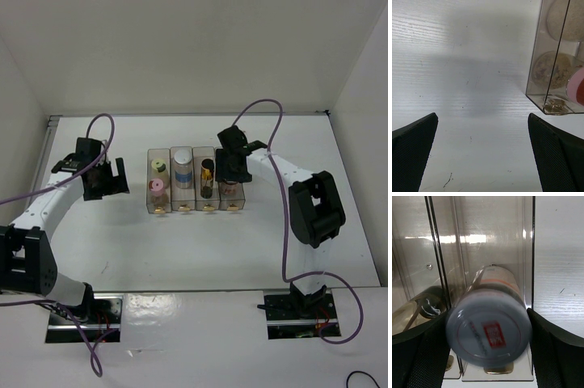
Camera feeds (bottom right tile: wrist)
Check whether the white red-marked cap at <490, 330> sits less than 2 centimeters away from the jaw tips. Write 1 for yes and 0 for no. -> 0
